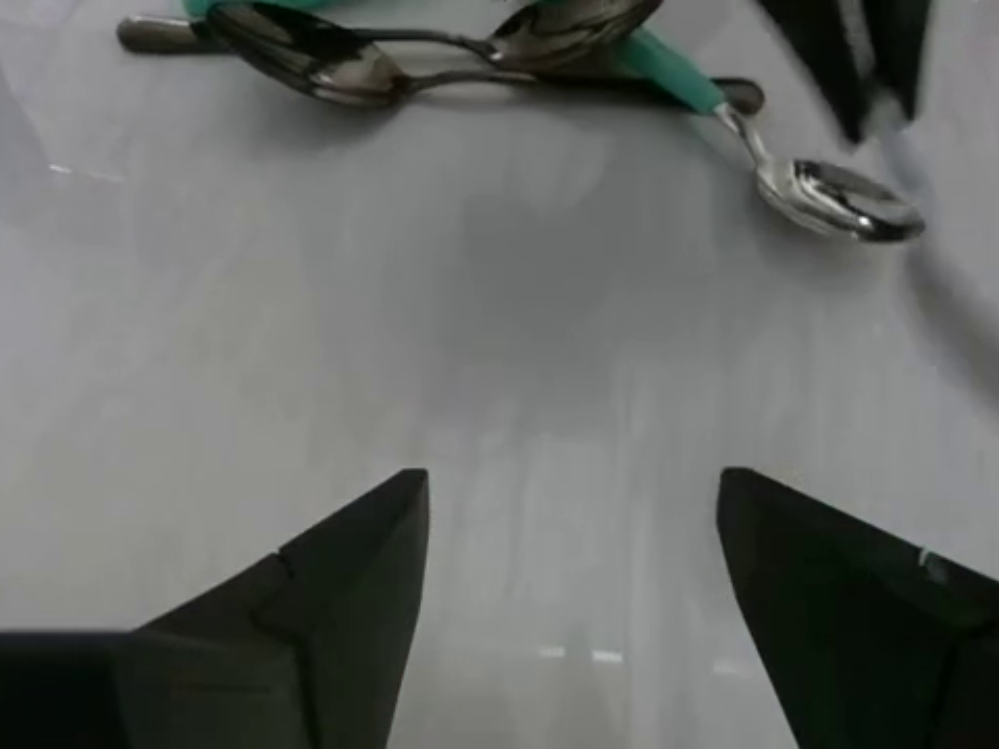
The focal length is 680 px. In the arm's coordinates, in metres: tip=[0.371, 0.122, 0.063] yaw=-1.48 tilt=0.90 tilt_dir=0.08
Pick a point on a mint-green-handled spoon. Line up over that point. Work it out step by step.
Mint-green-handled spoon: at (829, 198)
Spot straight below the gripper: (545, 590)
Error right in the image ≈ 0.096 m
Error up in the image ≈ 0.123 m
Image right, in the arm's axes = (cos(yaw), sin(yaw)) = (cos(-1.48), sin(-1.48)) = (0.091, -0.996)
Image up, in the arm's axes = (-sin(yaw), cos(yaw)) = (0.996, 0.091)
Move = error right × image right + error up × image up = 0.096 × (0.091, -0.996) + 0.123 × (0.996, 0.091) = (0.131, -0.084) m
Goal = tip + move = (0.371, 0.122) + (0.131, -0.084) = (0.502, 0.038) m
Length of the move = √(0.131² + (-0.084)²) = 0.156 m
Lined up already (within 0.02 m)? 0.156 ≥ 0.02, so no
